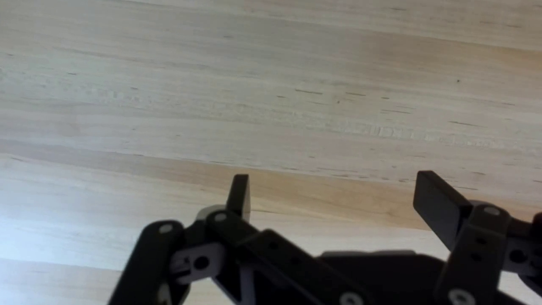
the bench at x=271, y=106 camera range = 0.205 metres
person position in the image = can't see any person
